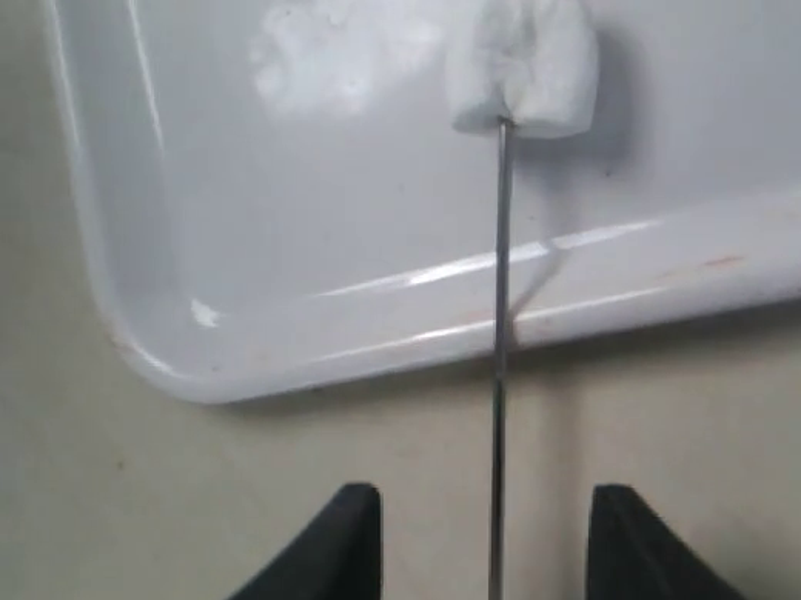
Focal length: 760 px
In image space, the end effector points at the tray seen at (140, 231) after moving up.
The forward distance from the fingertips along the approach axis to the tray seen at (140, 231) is 3.0 inches.
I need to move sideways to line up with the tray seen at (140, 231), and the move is 3.2 inches to the left.
